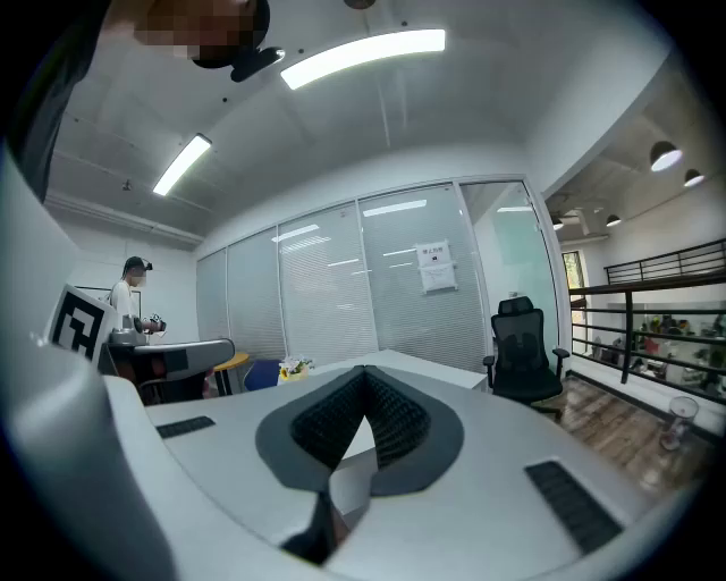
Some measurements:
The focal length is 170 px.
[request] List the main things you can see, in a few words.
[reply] Gripper jaws, glass partition, black chair, railing, ceiling lights, flowers, people, black-and-white marker.
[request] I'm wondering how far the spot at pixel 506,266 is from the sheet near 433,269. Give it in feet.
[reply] 2.9
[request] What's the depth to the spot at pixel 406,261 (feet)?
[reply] 5.8
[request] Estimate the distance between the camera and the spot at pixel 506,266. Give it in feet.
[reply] 5.2
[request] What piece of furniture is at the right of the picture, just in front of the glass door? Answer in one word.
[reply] Chair
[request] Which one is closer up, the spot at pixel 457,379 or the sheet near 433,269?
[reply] spot at pixel 457,379
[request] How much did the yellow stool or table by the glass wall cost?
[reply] I can't tell its price from a photo.
